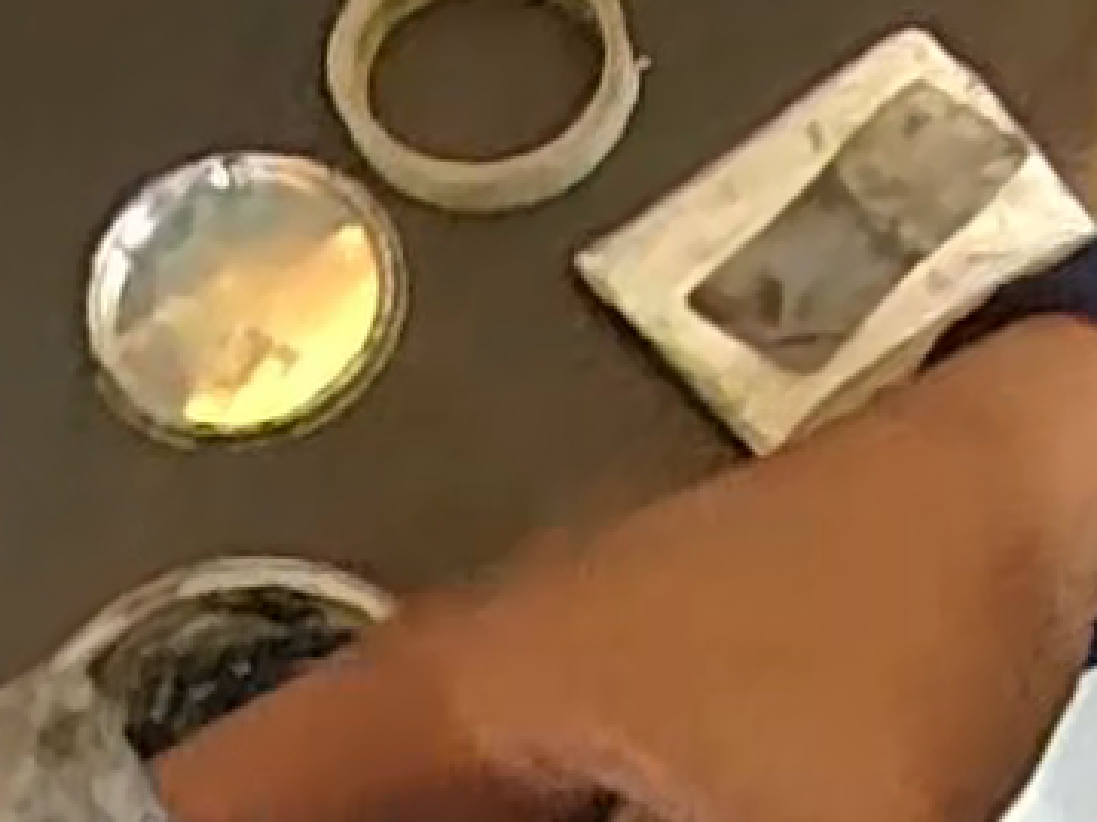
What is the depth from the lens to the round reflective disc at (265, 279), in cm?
72.7
